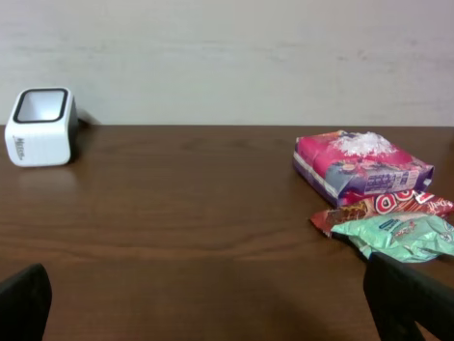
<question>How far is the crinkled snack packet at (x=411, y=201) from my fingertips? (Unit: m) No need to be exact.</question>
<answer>Approximately 0.37 meters.</answer>
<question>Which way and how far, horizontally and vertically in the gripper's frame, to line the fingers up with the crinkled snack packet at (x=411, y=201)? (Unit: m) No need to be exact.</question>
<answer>Right 0.25 meters, then down 0.11 meters.</answer>
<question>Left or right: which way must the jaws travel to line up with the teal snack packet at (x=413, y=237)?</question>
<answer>Right.</answer>
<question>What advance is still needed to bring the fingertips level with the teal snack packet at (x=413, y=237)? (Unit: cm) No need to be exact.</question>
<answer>Approximately 18 centimeters.</answer>
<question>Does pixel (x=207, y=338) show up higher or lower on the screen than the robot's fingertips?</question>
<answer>Lower.</answer>
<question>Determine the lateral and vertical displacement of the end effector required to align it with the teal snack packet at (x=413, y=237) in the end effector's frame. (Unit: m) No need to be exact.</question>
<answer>Right 0.21 meters, then down 0.12 meters.</answer>
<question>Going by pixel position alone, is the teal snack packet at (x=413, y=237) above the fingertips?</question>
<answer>Yes.</answer>
